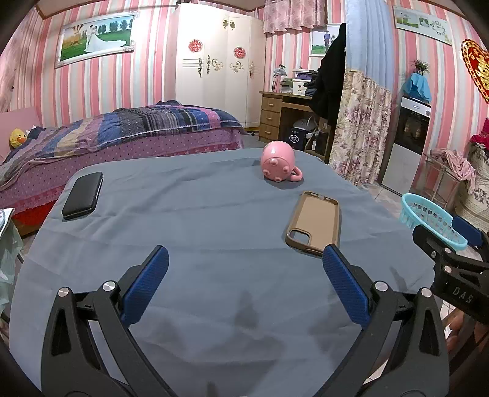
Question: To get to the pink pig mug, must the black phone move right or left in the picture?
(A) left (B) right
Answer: B

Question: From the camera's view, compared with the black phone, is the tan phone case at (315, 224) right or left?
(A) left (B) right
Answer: B

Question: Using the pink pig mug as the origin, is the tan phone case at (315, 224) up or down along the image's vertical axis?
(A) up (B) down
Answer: B

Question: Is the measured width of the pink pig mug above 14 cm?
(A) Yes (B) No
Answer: B

